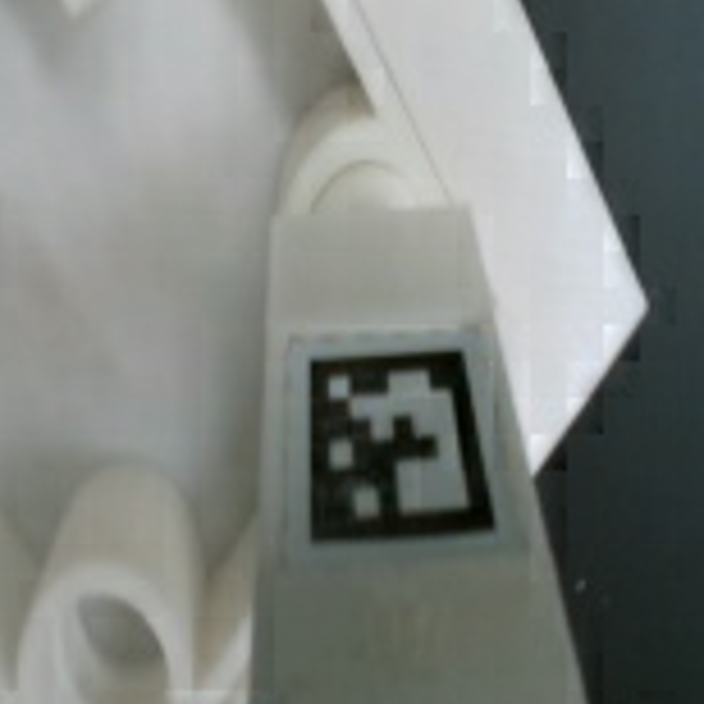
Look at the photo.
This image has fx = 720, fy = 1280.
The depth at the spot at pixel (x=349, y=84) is 5.7 inches.
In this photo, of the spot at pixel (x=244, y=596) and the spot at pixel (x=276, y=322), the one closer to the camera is the spot at pixel (x=276, y=322).
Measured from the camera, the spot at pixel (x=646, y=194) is 6.3 inches away.
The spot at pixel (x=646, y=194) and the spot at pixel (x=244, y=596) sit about 4.0 inches from each other.
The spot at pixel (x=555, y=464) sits 6.7 inches from the camera.
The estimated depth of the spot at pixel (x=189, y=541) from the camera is 6.2 inches.
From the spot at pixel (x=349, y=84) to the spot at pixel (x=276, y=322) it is 2.3 inches.
